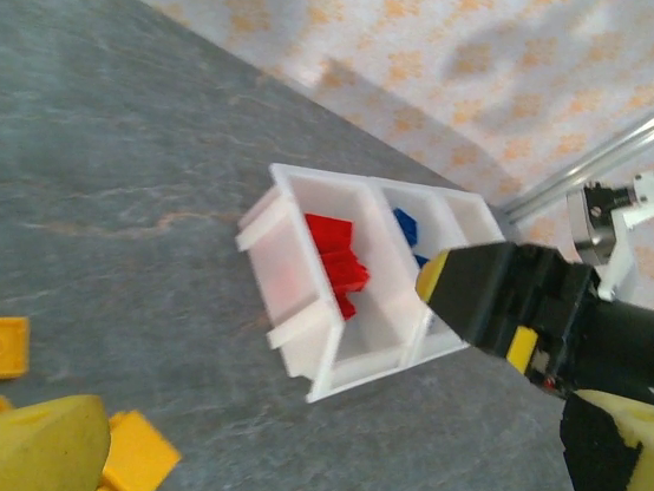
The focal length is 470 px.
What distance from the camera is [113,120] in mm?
390

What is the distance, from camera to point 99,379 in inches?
11.14

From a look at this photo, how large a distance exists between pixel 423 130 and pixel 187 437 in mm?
591

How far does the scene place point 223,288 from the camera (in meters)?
0.377

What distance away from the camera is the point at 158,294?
0.337 metres

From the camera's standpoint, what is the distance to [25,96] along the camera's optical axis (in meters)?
0.347

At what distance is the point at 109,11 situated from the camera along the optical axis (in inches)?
17.92

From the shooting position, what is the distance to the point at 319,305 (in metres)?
0.334

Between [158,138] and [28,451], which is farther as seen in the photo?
[158,138]

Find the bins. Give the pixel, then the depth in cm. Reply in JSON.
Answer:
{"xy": [285, 305], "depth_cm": 37.5}

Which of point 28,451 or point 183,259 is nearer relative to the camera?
point 28,451

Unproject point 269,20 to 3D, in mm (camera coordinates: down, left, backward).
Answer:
(-274, 70, -563)

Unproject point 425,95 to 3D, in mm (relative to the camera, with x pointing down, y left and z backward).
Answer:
(-222, -145, -684)

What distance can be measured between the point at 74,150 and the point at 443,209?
0.371 m

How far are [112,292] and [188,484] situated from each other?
134mm

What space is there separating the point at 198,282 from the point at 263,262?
57 millimetres

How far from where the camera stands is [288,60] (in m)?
0.609

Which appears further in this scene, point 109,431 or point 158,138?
point 158,138
